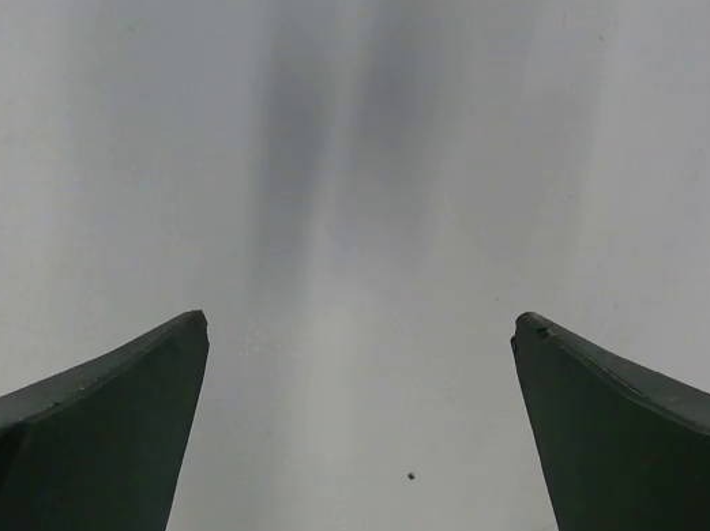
Would pixel (x=265, y=443) be more than 66 cm from the camera in this shot? Return JSON.
=> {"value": false}
At what distance from the camera does pixel (x=363, y=67) appear, in cm? Round it. Return JSON.
=> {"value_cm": 24}
Is pixel (x=278, y=259) nearer than 10 cm to the camera or not? Return JSON.
=> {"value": false}
What's the distance from my viewpoint to pixel (x=165, y=120), in cm? Round it. Return JSON.
=> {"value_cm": 24}
How distant is pixel (x=265, y=443) from pixel (x=603, y=4), in cm? Round it. Return JSON.
=> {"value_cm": 26}
How far into the scene is pixel (x=201, y=240), counting from the camera, in cm? Round it. Return JSON.
=> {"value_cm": 25}
What distance is pixel (x=536, y=294) from the camera at, in cm? Round it. Return JSON.
=> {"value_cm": 26}
